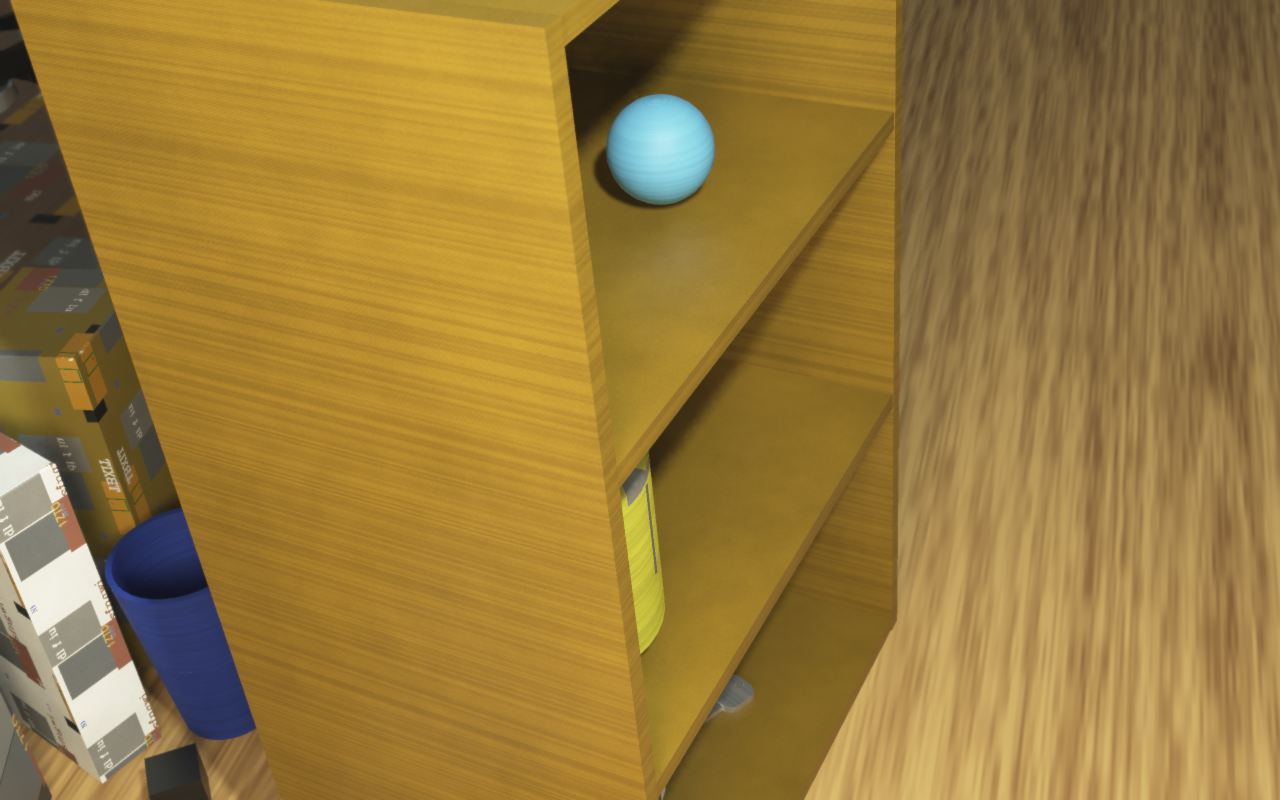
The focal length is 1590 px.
Which sits further from the lens, point (624, 414) or the block located at (177, 775)? Format: JSON
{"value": "block located at (177, 775)"}
Which sits further from the lens, point (488, 486) or point (793, 601)? Format: JSON
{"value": "point (793, 601)"}
Which sits further from the lens, point (1214, 58) or point (803, 84)? Format: JSON
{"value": "point (1214, 58)"}
Which sits further from the lens, the ball located at (660, 149) or point (513, 159)? Format: JSON
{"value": "ball located at (660, 149)"}
The block located at (177, 775) from the ball located at (660, 149), distance? (Unit: centimetres) Format: JSON
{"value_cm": 38.4}
the depth at point (1067, 732)? (Unit: centimetres) Format: JSON
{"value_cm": 73.8}
